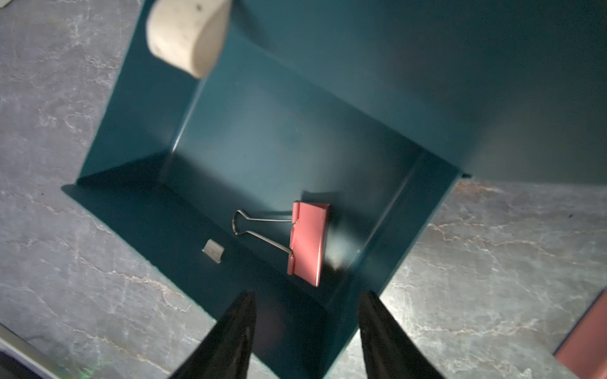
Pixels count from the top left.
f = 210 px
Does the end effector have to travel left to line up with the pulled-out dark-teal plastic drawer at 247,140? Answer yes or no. Yes.
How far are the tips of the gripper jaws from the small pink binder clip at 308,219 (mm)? 59 millimeters.
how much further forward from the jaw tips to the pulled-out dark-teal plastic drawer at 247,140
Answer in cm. 10.7 centimeters.
